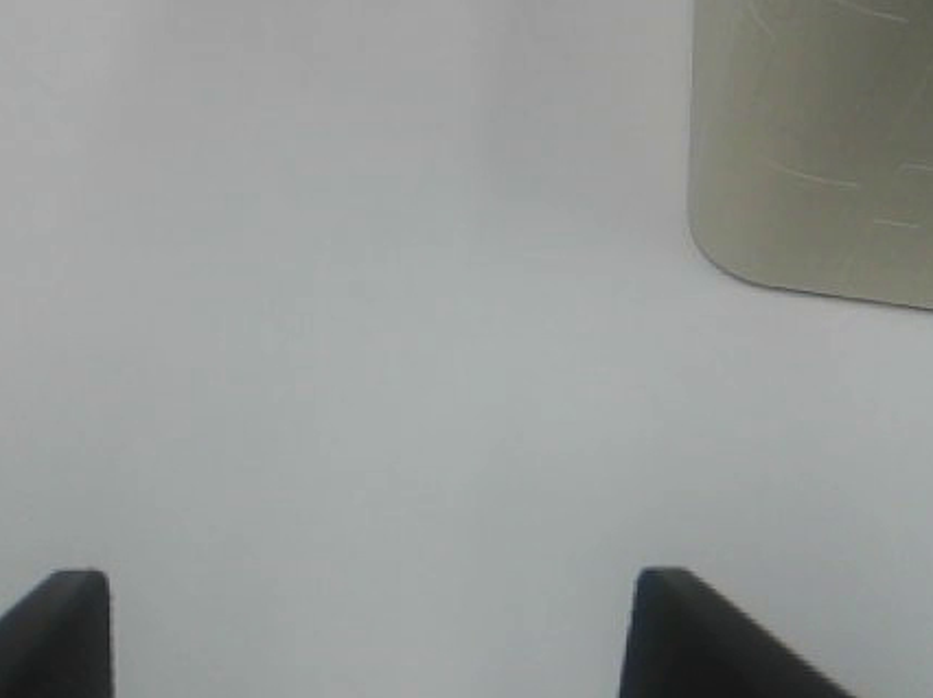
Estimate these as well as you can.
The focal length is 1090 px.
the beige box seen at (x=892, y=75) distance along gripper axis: 22.4cm
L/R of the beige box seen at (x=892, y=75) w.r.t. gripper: Right
